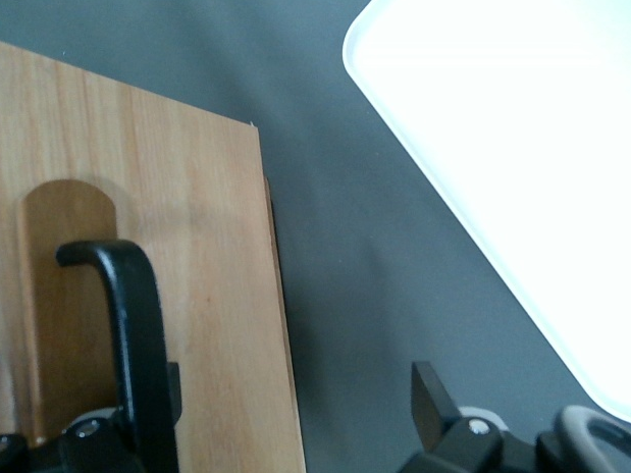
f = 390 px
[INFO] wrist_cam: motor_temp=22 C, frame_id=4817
Prompt: Okay, pixel (404, 376) versus pixel (618, 194): which one's closer to the camera?
Response: Pixel (618, 194).

Prompt: What distance is the point seen at (139, 335) from the camera at (centimetres)?
Response: 11.0 cm.

Prompt: Say how much deeper pixel (348, 198) sits than pixel (569, 145). Measure in centimetres.
Response: 9.3 cm.

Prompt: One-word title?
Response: Workspace

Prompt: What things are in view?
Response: A light wooden panel with a rounded wooden piece, a bright white panel or tray, and black gripper parts are in view.

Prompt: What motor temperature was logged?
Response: The logged motor temperature was 22 C.

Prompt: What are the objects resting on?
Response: A grey surface

